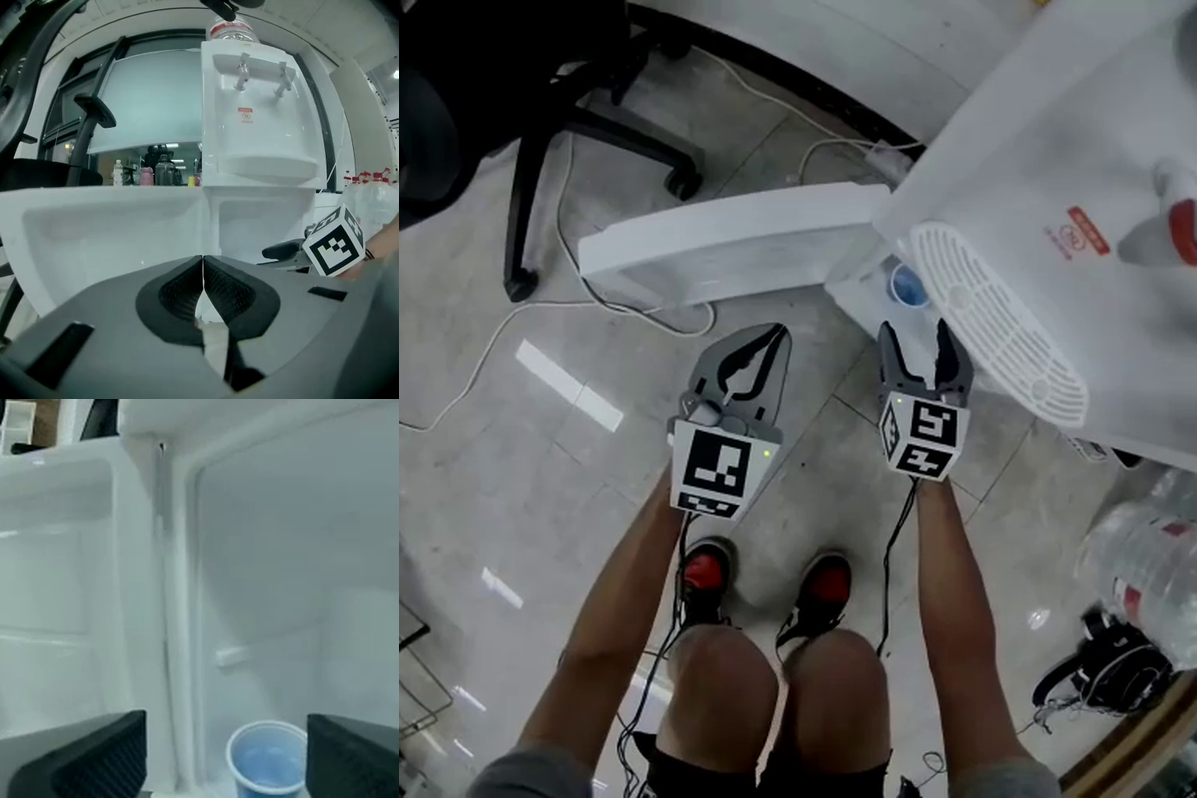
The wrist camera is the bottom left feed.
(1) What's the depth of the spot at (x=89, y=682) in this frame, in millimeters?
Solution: 249 millimeters
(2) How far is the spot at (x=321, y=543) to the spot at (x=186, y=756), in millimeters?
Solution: 248 millimeters
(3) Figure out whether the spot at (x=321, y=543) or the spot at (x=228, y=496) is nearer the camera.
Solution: The spot at (x=228, y=496)
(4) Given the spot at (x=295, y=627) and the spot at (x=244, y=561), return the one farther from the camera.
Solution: The spot at (x=295, y=627)
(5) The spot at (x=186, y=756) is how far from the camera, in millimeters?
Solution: 224 millimeters
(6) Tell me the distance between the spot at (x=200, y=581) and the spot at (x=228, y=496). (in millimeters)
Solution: 65 millimeters
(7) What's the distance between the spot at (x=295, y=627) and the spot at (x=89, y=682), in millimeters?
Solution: 221 millimeters
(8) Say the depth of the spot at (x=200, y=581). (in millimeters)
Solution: 175 millimeters
